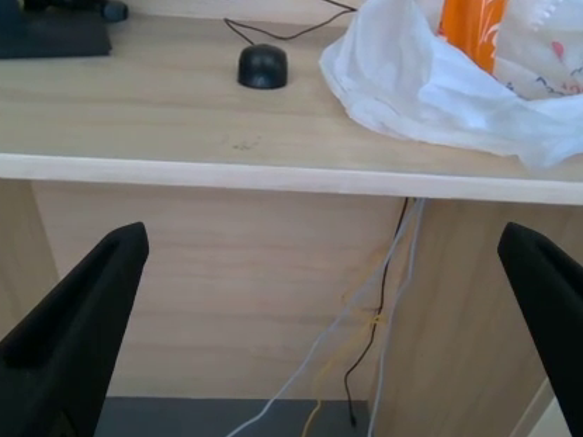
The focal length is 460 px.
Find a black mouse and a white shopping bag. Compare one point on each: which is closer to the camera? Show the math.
Black mouse: pixel (260, 65), depth ≈ 45.7 cm
White shopping bag: pixel (544, 113), depth ≈ 29.3 cm
Compare the depths: 29.3 < 45.7
Closer: white shopping bag
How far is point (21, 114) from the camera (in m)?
0.366
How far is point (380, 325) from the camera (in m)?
1.061
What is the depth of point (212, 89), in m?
0.448
